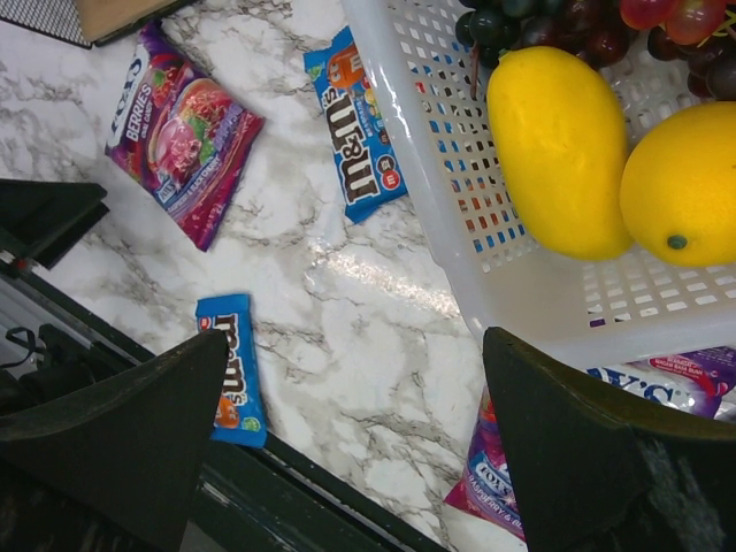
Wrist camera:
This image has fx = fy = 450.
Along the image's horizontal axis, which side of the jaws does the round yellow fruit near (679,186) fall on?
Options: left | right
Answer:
right
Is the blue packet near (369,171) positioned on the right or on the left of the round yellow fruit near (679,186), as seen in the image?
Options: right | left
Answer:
left
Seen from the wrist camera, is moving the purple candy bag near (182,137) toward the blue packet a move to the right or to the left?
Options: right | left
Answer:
right
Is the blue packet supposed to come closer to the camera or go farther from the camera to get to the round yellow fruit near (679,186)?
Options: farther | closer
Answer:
closer
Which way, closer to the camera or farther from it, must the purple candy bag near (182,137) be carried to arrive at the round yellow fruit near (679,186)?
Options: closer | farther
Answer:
closer
